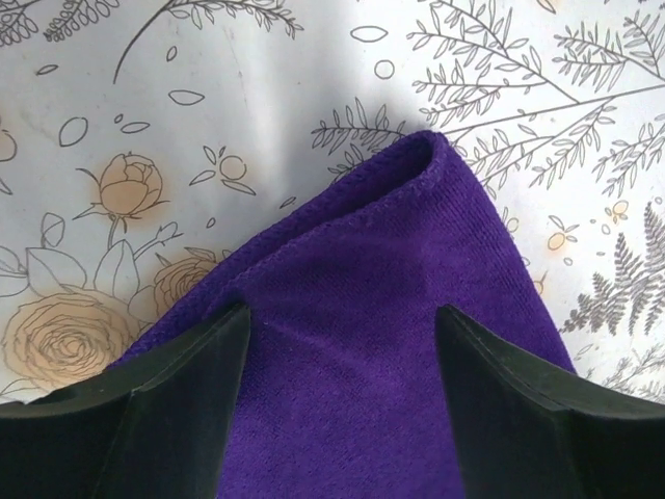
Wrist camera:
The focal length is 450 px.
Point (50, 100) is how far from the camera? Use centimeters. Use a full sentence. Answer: The depth of point (50, 100) is 12 cm.
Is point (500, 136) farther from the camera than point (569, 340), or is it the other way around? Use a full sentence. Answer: Comparing point (500, 136) with point (569, 340), the object at greater depth is point (569, 340).
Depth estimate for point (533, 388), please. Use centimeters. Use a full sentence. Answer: In camera coordinates, point (533, 388) has a depth of 8 cm.
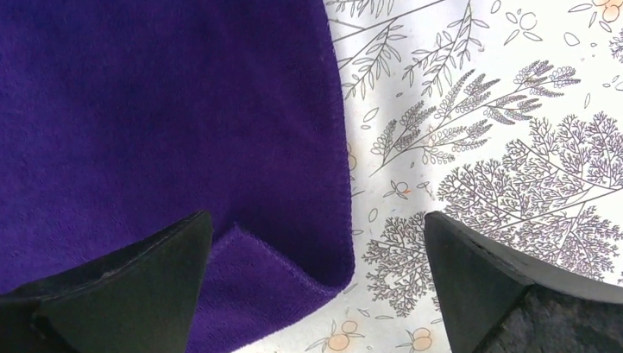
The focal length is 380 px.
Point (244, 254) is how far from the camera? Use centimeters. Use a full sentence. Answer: The depth of point (244, 254) is 17 cm.
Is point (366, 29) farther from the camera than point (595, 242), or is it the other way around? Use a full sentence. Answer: Comparing point (366, 29) with point (595, 242), the object at greater depth is point (595, 242).
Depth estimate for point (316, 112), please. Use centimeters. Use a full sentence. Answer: In camera coordinates, point (316, 112) has a depth of 17 cm.
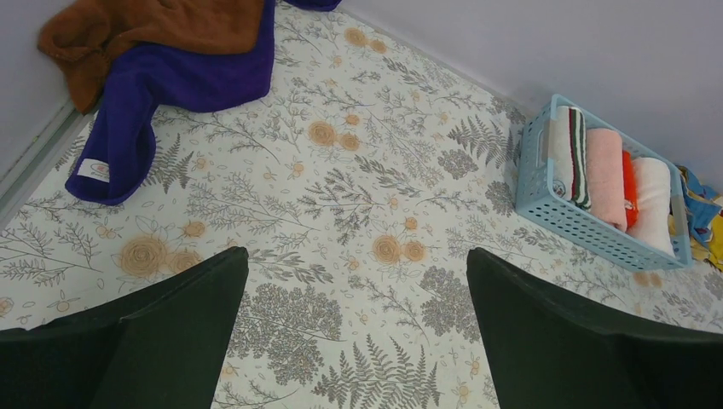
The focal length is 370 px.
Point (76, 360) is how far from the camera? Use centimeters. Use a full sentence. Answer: The depth of point (76, 360) is 6 cm.
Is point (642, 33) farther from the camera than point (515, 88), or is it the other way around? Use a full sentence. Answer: Comparing point (642, 33) with point (515, 88), the object at greater depth is point (515, 88).
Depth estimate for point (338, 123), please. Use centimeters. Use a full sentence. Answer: In camera coordinates, point (338, 123) has a depth of 53 cm.
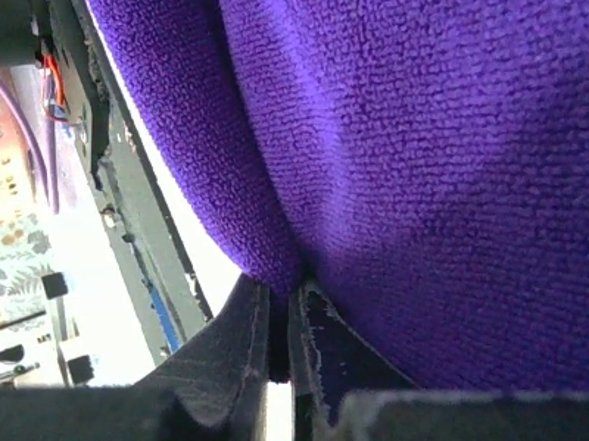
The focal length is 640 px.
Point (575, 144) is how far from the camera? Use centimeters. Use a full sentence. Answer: The depth of point (575, 144) is 7 cm.
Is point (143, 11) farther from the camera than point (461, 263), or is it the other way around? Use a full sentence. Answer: Comparing point (143, 11) with point (461, 263), the object at greater depth is point (143, 11).
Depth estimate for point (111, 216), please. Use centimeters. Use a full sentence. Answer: In camera coordinates, point (111, 216) has a depth of 34 cm.
